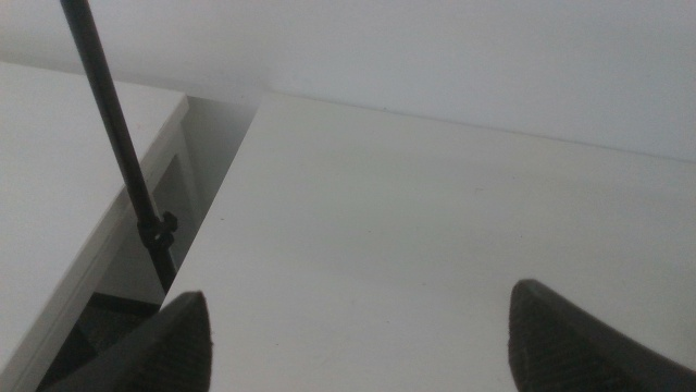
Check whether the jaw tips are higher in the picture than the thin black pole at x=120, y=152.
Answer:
No.
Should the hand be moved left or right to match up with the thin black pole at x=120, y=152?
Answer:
Left.
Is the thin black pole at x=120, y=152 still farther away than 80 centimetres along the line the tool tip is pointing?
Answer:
No
